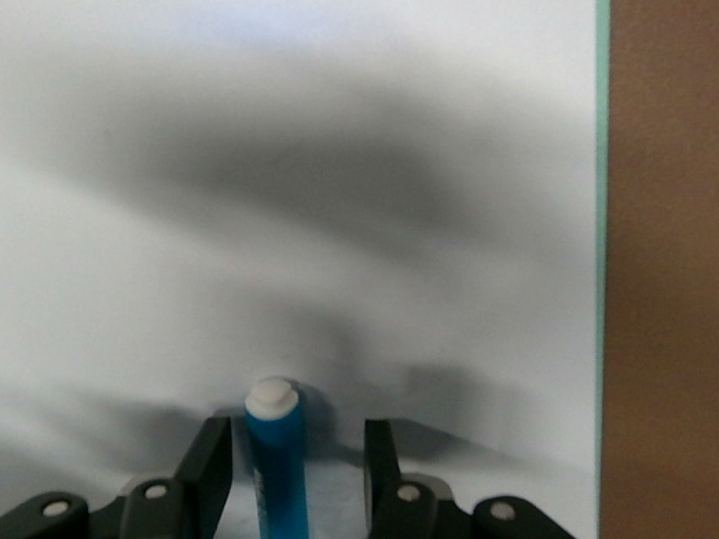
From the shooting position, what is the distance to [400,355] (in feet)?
0.512

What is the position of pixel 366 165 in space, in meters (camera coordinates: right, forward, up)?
(0.002, 0.139, 0.027)

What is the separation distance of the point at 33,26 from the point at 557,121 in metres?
0.135

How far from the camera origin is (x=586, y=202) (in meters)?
0.143

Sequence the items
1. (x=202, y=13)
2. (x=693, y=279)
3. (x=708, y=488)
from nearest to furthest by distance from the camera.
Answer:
(x=202, y=13) → (x=693, y=279) → (x=708, y=488)

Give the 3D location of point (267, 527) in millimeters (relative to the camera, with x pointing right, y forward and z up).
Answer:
(-28, 162, -78)

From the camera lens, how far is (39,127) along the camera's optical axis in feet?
0.445

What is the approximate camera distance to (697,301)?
0.153m

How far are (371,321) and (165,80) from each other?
8.5 cm

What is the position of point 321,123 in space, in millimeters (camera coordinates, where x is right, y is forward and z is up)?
(-10, 136, 38)

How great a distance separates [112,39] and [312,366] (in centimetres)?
10.3

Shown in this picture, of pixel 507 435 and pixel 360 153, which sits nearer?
pixel 360 153

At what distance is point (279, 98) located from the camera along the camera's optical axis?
0.439 feet

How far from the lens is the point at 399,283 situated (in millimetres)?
149

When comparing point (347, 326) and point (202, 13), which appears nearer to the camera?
point (202, 13)

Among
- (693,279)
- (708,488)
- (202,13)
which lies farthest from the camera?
(708,488)

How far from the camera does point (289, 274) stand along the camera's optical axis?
0.148 meters

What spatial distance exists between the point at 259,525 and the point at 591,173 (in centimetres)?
14.1

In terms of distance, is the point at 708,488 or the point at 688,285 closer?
the point at 688,285

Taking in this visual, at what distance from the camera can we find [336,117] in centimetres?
13.5

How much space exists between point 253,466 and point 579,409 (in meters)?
0.099

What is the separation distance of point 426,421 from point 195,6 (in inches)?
5.17

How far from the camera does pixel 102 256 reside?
0.147 m
